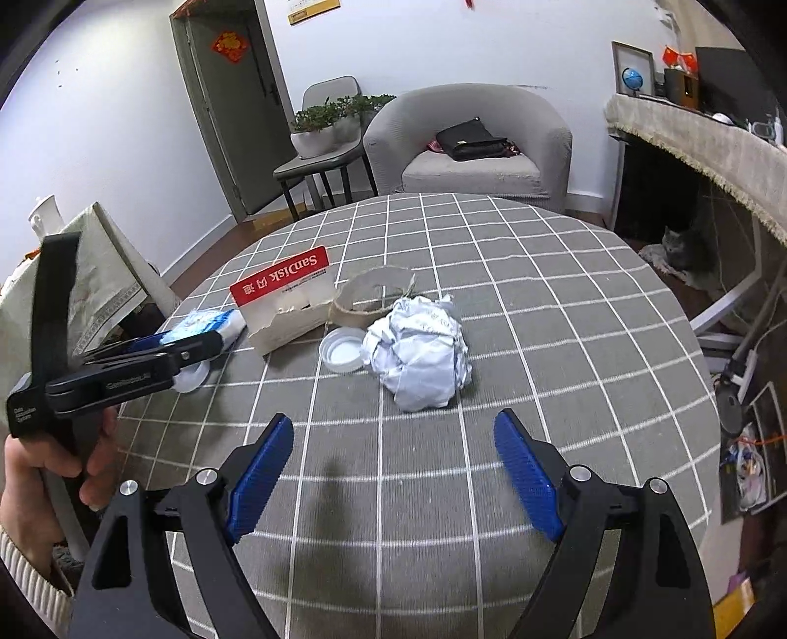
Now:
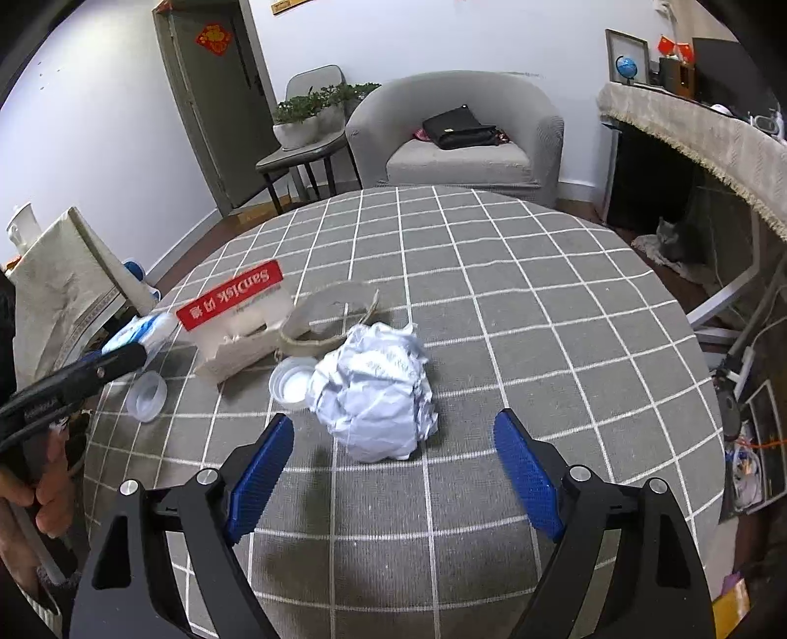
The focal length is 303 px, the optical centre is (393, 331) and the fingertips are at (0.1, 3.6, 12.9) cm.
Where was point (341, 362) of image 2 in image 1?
[392, 322]
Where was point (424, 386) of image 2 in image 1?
[461, 341]
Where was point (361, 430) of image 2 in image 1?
[410, 375]
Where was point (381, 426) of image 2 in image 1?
[427, 372]
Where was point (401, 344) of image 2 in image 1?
[442, 308]
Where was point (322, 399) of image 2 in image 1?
[377, 352]
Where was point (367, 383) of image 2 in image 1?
[416, 337]
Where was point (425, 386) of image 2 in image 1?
[462, 341]
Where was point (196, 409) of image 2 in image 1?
[241, 378]
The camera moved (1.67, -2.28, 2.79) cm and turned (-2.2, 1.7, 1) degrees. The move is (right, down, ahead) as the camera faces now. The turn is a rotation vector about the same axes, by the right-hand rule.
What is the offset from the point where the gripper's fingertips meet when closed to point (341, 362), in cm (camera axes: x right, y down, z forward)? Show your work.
In image 1: (392, 322)
Lens distortion: small
With the camera's turn undone = (392, 322) rotated by (2.2, -1.7, -1) degrees = (383, 310)
Disparity in y = 310 - 362 = -52 px
Pixels from centre = 310 - 331 = -21 px
Depth = (focal length * move down - pixels from centre * move ahead) / disparity = (303 * (-2.28) - (-21) * 2.79) / (-52) = (-690.84 - (-58.59)) / (-52) = -632.25 / (-52) = 12.2 cm
Right of the camera = (x - centre x) * depth / focal length = (341 - 393) * 12.2 / 303 = -2.1 cm
Down from the camera = (y - centre y) * depth / focal length = (362 - 331) * 12.2 / 303 = 1.2 cm
Offset = (right, down, depth) - fingertips = (-2.1, 1.2, 12.2) - (0.1, 3.6, 12.9) = (-2.2, -2.4, -0.7) cm
Between the fingers? no
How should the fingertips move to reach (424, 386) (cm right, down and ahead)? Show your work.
In image 1: (461, 341)
Lens distortion: small
With the camera's turn undone = (461, 341) rotated by (2.2, -1.7, -1) degrees = (452, 328)
Disparity in y = 328 - 386 = -58 px
Pixels from centre = 328 - 331 = -3 px
Depth = (focal length * move down - pixels from centre * move ahead) / disparity = (303 * (-2.28) - (-3) * 2.79) / (-58) = (-690.84 - (-8.37)) / (-58) = -682.47 / (-58) = 11.8 cm
Right of the camera = (x - centre x) * depth / focal length = (424 - 393) * 11.8 / 303 = 1.2 cm
Down from the camera = (y - centre y) * depth / focal length = (386 - 331) * 11.8 / 303 = 2.1 cm
Offset = (right, down, depth) - fingertips = (1.2, 2.1, 11.8) - (0.1, 3.6, 12.9) = (1.1, -1.5, -1.1) cm
Between the fingers? maybe
